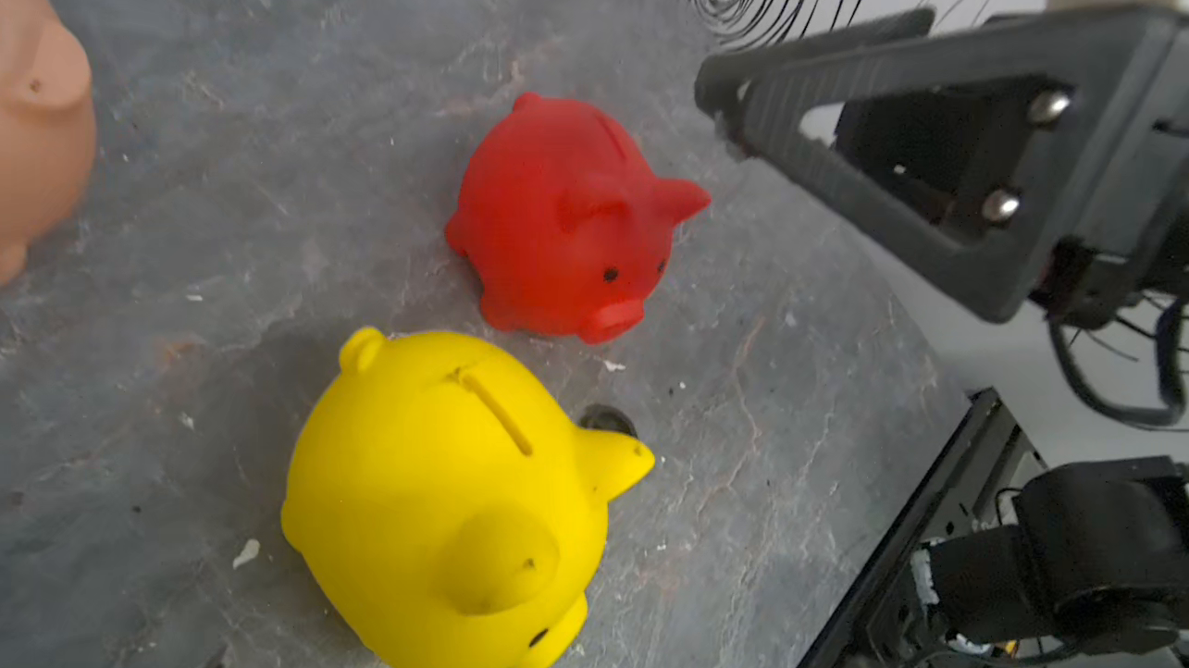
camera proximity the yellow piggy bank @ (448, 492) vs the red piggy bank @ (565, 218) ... yellow piggy bank
